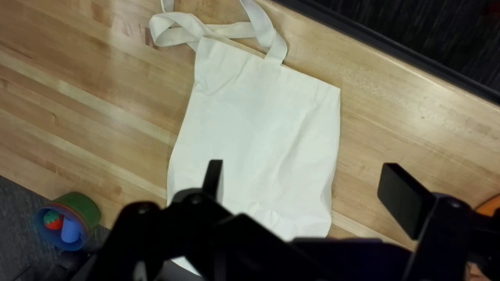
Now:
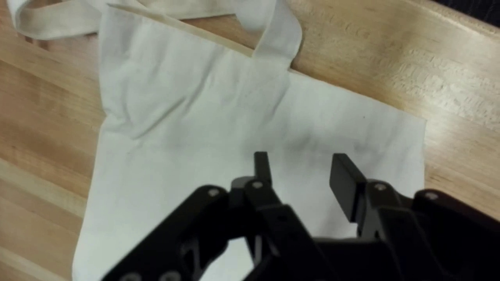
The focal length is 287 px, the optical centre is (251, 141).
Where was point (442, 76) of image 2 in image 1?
[351, 69]
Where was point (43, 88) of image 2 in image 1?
[152, 69]
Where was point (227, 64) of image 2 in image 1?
[253, 61]
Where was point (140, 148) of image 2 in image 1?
[209, 101]
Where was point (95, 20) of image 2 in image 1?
[187, 37]
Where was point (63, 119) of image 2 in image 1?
[162, 86]
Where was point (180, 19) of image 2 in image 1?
[230, 38]
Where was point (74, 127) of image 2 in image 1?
[168, 91]
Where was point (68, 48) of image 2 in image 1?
[170, 49]
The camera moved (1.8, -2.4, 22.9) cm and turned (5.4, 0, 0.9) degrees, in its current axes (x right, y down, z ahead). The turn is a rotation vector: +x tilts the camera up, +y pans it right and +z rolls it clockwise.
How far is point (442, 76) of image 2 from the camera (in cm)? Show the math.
Match in image 1: (351, 69)
Lens distortion: small
Without the rotation = (351, 69) rotated by (-5.4, 0, -0.9) degrees = (348, 96)
Disparity in x = 348 - 442 = -94 px
Pixels from centre = 348 - 251 = 97 px
Depth = (focal length * move right - pixels from centre * move ahead) / disparity = (287 * 1.8 - 97 * 22.9) / (-94) = (516.6 - 2221.3) / (-94) = -1704.7 / (-94) = 18.1 cm
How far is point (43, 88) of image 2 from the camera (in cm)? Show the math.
Match in image 1: (152, 69)
Lens distortion: small
Without the rotation = (152, 69) rotated by (-5.4, 0, -0.9) degrees = (153, 99)
Disparity in x = 153 - 43 = 110 px
Pixels from centre = 153 - 251 = -98 px
Depth = (focal length * move right - pixels from centre * move ahead) / disparity = (287 * 1.8 - (-98) * 22.9) / 110 = (516.6 - (-2244.2)) / 110 = 2760.8 / 110 = 25.1 cm
